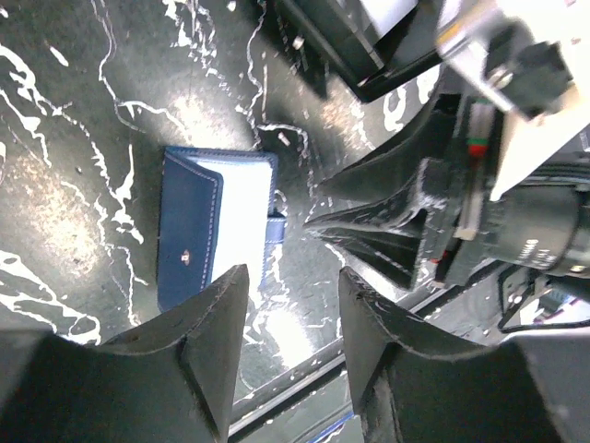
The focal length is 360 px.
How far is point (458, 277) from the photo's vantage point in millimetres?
187

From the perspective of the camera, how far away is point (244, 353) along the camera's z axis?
30.6 centimetres

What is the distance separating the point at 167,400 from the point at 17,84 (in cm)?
20.7

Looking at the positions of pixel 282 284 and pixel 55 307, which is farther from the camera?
pixel 282 284

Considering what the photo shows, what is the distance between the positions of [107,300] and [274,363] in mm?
154

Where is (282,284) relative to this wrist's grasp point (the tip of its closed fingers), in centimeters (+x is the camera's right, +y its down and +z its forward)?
(-1.0, 3.1, 15.2)

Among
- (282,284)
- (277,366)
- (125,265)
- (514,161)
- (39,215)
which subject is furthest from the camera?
(277,366)

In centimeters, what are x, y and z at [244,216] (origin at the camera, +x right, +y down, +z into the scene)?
(-3.4, -0.6, 23.7)

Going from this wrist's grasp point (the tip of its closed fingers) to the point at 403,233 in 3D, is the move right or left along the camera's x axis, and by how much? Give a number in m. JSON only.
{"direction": "right", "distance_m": 0.052}

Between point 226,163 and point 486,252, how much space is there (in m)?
0.155

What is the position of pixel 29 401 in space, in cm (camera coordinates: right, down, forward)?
(-2.6, 1.7, 3.5)

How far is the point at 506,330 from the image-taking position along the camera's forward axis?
428mm

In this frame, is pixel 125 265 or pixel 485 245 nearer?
pixel 485 245

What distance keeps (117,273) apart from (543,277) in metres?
0.478

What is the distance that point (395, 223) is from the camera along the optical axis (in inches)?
6.25

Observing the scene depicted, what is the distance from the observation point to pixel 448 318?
16.20 inches

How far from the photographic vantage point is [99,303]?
242mm

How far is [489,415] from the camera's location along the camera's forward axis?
0.043m

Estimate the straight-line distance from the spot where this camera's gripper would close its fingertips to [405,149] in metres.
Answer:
0.099

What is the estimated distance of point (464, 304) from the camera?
414 mm

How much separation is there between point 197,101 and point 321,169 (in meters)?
0.105

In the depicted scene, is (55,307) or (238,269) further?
(55,307)

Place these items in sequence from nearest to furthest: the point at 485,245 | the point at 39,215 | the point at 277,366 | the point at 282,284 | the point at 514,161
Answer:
the point at 514,161 < the point at 485,245 < the point at 39,215 < the point at 282,284 < the point at 277,366

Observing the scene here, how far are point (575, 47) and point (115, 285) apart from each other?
0.857ft

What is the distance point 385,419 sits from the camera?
78 millimetres

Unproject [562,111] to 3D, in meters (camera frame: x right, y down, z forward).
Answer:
(0.079, -0.033, 0.105)

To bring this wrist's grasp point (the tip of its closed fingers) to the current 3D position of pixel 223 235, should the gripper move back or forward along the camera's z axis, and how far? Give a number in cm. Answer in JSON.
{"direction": "forward", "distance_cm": 7.5}
